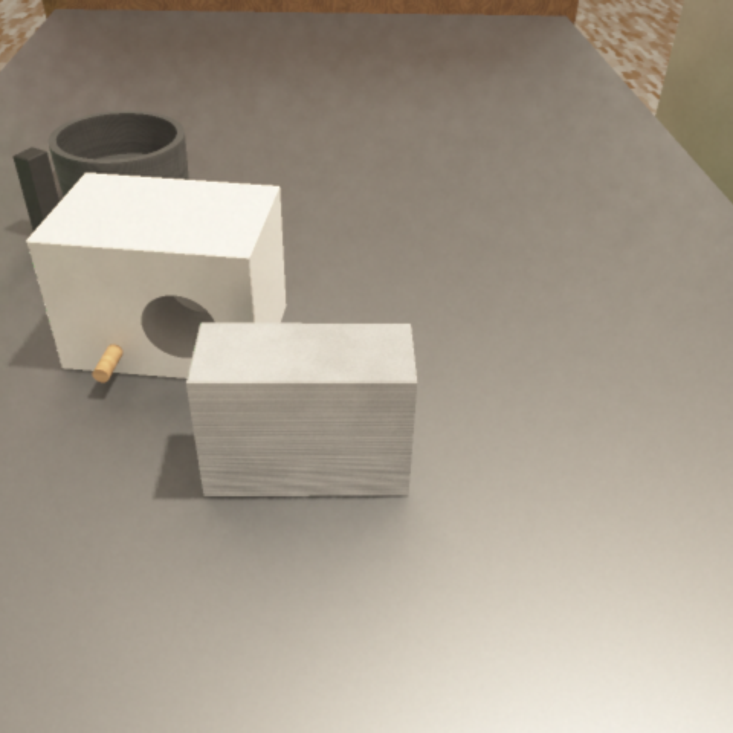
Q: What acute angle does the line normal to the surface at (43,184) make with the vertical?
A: Around 89°
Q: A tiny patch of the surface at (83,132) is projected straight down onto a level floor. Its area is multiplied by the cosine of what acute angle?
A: Around 89°
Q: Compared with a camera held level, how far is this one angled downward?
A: Around 39°
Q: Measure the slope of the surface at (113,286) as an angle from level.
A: Around 90°
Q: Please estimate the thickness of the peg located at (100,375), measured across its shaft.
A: Around 0.8 cm
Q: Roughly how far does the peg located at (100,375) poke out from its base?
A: Around 1.9 cm
